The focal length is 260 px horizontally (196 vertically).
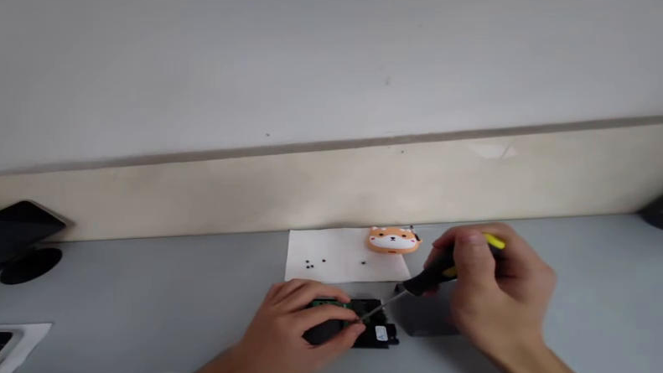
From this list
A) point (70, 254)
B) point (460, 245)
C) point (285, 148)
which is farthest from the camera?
point (70, 254)

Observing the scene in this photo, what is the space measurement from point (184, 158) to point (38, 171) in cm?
21.9

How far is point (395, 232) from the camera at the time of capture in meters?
0.38

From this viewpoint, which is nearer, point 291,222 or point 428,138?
point 428,138

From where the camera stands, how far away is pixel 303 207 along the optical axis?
39.2 centimetres

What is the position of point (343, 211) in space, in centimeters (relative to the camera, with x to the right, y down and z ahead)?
(1.7, 5.1, 40.2)

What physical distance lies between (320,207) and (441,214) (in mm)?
183

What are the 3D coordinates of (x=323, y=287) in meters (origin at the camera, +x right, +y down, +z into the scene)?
(-0.007, 0.135, 0.251)

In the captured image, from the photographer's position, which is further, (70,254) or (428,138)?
(70,254)

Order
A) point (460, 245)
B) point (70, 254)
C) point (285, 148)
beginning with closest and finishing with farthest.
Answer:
point (460, 245) → point (285, 148) → point (70, 254)

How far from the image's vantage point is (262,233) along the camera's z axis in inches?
16.89

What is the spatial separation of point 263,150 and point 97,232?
368 millimetres

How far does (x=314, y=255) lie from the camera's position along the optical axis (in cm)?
37.1

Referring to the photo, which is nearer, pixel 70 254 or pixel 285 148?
pixel 285 148

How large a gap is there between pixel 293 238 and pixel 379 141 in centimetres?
21.9

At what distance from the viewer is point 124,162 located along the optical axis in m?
0.32

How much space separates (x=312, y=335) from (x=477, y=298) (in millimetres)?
147

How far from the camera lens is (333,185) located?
0.37 meters

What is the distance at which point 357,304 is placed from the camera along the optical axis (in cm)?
29.3

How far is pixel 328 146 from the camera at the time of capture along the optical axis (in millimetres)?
332

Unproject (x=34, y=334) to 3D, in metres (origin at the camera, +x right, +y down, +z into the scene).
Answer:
(-0.383, 0.248, 0.251)

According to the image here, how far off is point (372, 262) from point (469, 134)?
24.1 cm

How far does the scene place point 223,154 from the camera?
1.080 ft
